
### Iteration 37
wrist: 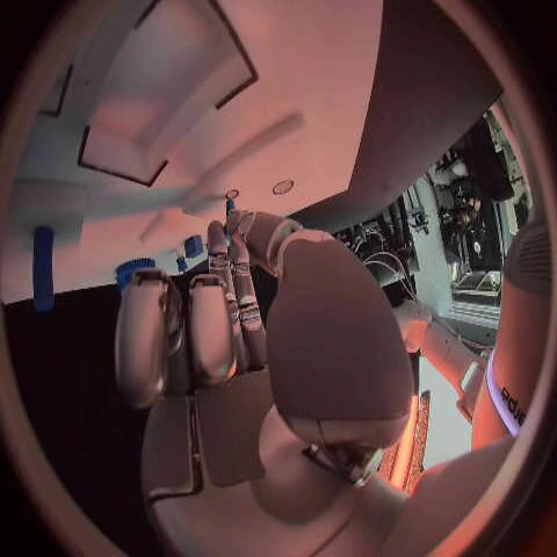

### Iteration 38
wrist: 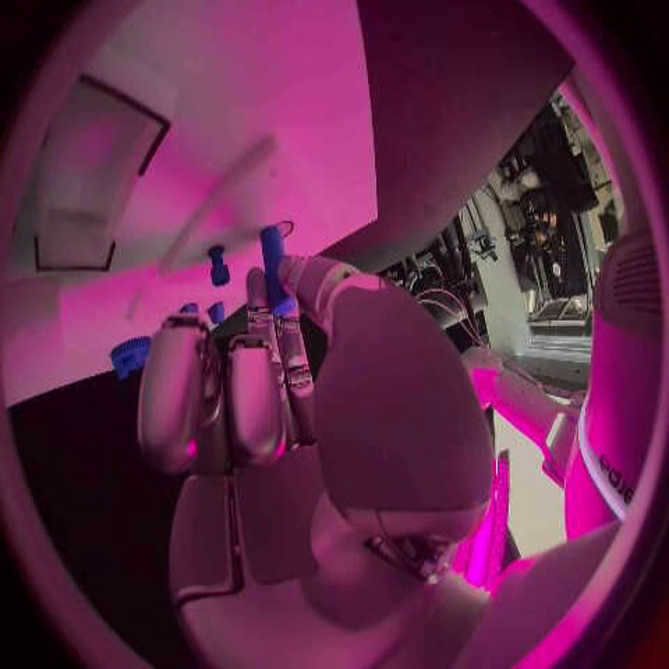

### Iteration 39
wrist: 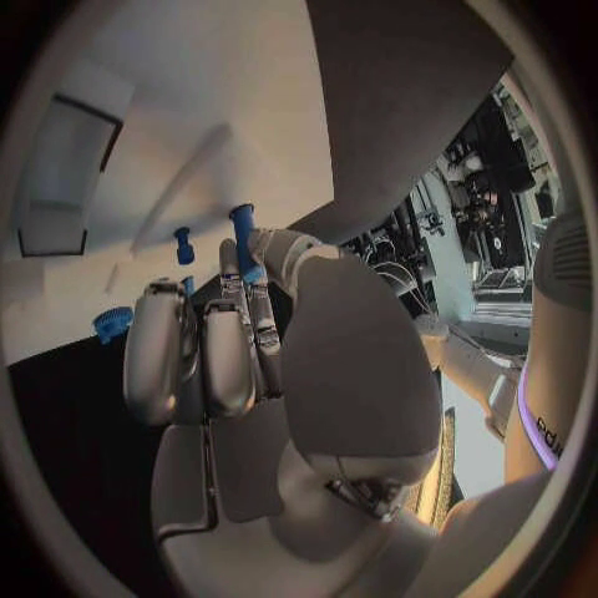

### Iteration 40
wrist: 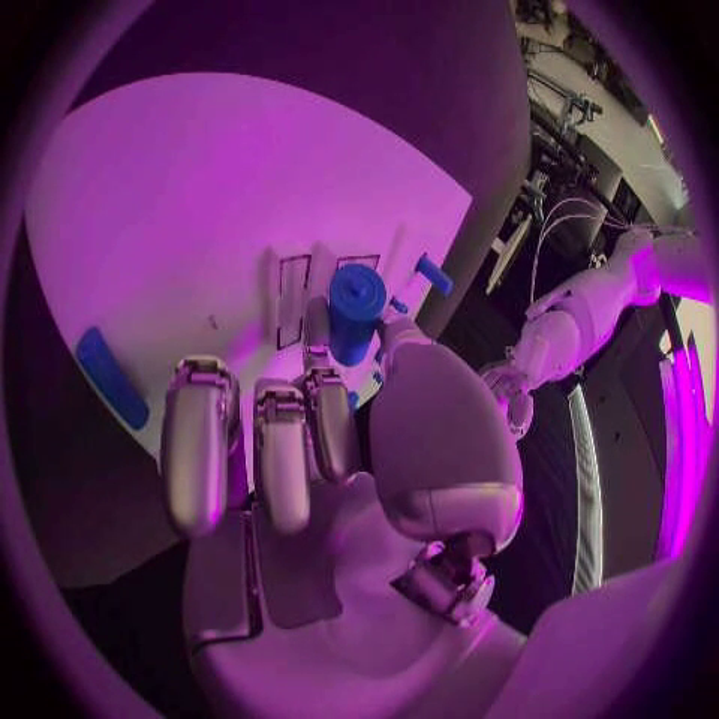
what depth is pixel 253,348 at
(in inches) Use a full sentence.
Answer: The camera is separated from pixel 253,348 by 5.1in.
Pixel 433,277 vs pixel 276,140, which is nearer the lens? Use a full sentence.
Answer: Between pixel 433,277 and pixel 276,140, the one that comes first in depth is pixel 276,140.
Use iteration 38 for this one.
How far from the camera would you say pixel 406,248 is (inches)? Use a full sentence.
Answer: Along the camera's viewing axis, pixel 406,248 is 17.4in out.
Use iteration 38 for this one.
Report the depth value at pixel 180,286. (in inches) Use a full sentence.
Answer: The depth of pixel 180,286 is 5.0in.
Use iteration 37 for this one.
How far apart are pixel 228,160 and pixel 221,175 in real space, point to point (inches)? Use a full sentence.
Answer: A straight line from pixel 228,160 to pixel 221,175 would be 0.5in long.
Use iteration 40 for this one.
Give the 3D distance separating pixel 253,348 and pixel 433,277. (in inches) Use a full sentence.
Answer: In the real scene, pixel 253,348 and pixel 433,277 are separated by 7.2in, point to point.
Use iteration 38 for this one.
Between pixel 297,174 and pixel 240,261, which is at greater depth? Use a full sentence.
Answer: Of pixel 297,174 and pixel 240,261, the more distant from the viewpoint is pixel 240,261.
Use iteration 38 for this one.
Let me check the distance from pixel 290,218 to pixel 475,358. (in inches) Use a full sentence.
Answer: The vector from pixel 290,218 to pixel 475,358 has a length of 18.7in.
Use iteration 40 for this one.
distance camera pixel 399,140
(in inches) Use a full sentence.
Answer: The camera depth at pixel 399,140 is 4.1in.
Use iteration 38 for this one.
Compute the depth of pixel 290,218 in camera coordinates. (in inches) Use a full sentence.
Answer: From the lens, pixel 290,218 is about 5.3in away.
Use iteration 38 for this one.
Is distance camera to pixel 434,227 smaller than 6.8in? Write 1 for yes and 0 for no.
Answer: 0
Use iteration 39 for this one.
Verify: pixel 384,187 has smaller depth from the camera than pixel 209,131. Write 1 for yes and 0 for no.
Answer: 0
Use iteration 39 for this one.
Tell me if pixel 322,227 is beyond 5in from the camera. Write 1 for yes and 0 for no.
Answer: 1
